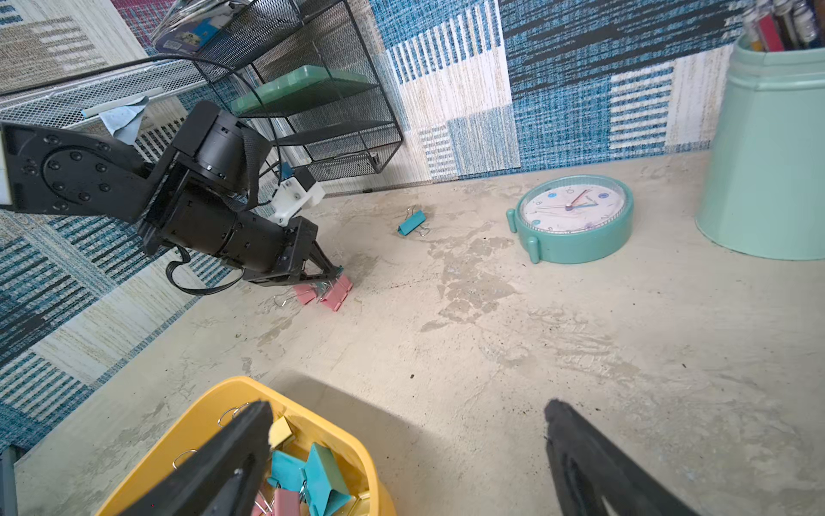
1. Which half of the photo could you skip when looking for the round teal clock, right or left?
Left.
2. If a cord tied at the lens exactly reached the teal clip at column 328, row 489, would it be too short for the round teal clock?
Yes.
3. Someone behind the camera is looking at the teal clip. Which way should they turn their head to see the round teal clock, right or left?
Right.
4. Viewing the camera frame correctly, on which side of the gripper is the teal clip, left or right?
Left.
